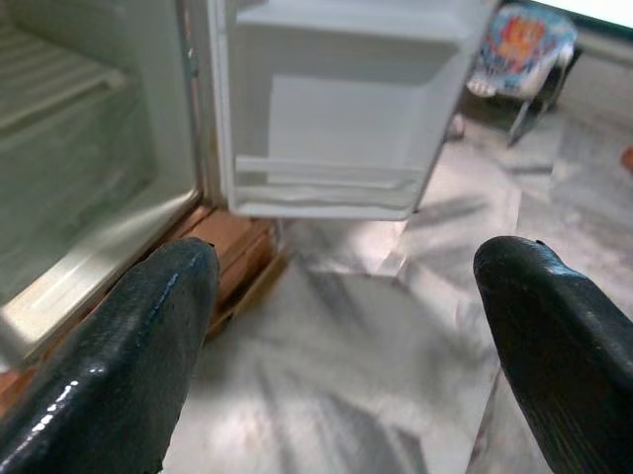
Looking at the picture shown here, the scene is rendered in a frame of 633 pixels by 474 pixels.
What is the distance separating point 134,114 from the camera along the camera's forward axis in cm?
68.3

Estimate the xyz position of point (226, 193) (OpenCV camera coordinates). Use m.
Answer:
(-0.166, -0.076, 0.746)

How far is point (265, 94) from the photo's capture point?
62.5cm

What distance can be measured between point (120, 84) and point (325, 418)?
710mm

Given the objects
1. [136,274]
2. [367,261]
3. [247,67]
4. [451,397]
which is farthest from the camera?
[367,261]

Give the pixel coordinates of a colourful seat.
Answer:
(520, 49)

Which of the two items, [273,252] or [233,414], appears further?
[273,252]

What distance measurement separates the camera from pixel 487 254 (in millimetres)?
97

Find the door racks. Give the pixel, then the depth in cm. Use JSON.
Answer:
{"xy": [326, 178], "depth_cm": 73.7}

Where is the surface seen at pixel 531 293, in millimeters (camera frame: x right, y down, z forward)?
(41, 11, 76)

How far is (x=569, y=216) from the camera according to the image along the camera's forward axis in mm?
1348

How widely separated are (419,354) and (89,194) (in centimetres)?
75.1

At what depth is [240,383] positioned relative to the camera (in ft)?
2.716

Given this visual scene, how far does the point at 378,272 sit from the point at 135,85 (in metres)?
0.707

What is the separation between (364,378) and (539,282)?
850 millimetres

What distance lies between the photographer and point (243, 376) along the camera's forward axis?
0.837 meters

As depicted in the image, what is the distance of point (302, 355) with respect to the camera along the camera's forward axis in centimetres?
88.3

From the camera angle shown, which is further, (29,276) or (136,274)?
(29,276)

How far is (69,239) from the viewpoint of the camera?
2.210 feet
